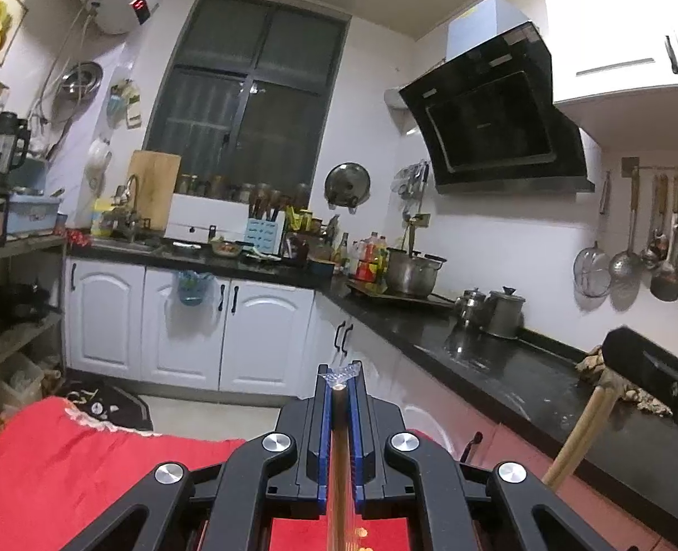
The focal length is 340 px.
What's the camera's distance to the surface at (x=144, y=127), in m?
About 1.743 metres
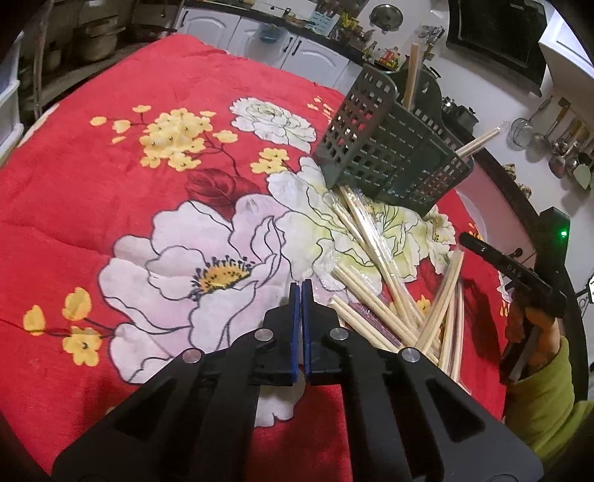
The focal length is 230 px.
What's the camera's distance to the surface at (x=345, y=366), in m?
About 0.066 metres
